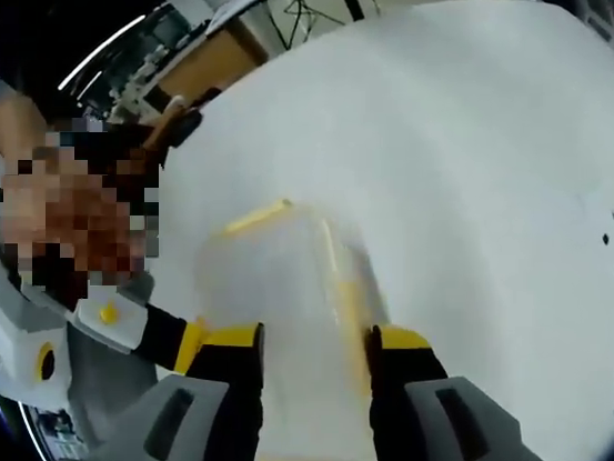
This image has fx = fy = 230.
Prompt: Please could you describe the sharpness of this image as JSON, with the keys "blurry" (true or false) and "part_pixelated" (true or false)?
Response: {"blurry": true, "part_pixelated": true}

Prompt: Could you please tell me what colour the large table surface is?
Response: The large table surface is white.

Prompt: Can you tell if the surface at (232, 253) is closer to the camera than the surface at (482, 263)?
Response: no

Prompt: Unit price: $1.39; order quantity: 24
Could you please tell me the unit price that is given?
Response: The unit price given is $1.39.

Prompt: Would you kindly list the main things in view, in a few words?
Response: Gripper jaws, table, clear yellow-edged object, cables, background clutter

